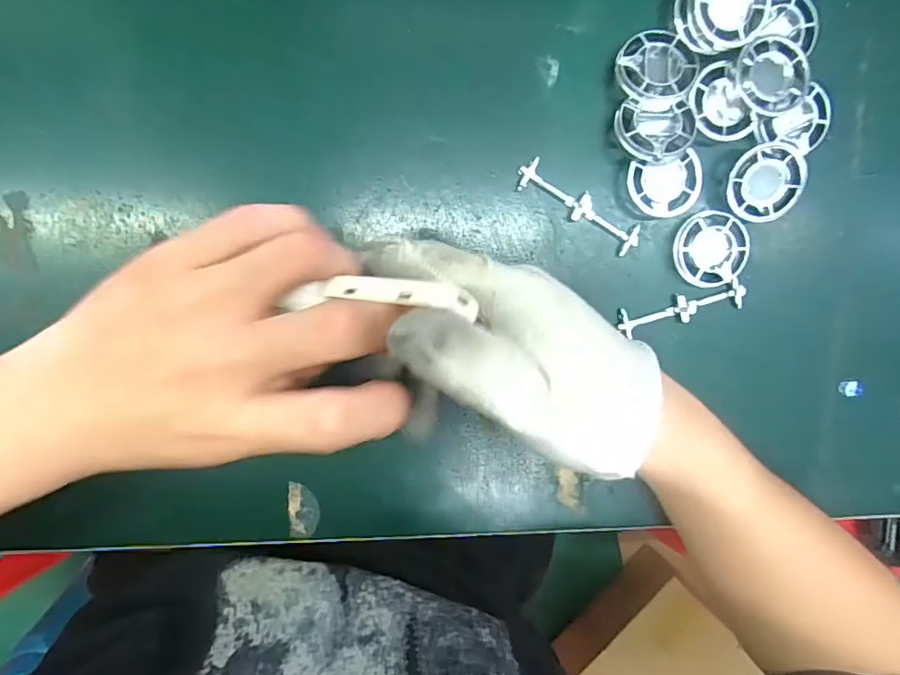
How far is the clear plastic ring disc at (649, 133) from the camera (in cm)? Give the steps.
Edges: (613, 130), (696, 130)
Real size ~ 4.0 cm
Apparent size = 696 - 613 = 83 px
Focal length ~ 520 px
Distance = focal length * real size / apparent size = 520 * 4.0 / 83 = 25.1 cm
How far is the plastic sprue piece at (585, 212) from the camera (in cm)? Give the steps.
Edges: (520, 168), (636, 246)
Real size ~ 7.2 cm
Apparent size = sqrt((636 - 520)**2 + (246 - 168)**2) = 140 px
Distance = focal length * real size / apparent size = 520 * 7.2 / 140 = 26.7 cm
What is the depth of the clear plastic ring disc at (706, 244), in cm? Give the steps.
Edges: (671, 249), (750, 249)
Real size ~ 4.1 cm
Apparent size = 750 - 671 = 79 px
Distance = focal length * real size / apparent size = 520 * 4.1 / 79 = 27.0 cm
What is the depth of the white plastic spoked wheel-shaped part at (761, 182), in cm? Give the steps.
Edges: (727, 181), (807, 181)
Real size ~ 4.1 cm
Apparent size = 807 - 727 = 80 px
Distance = focal length * real size / apparent size = 520 * 4.1 / 80 = 26.6 cm
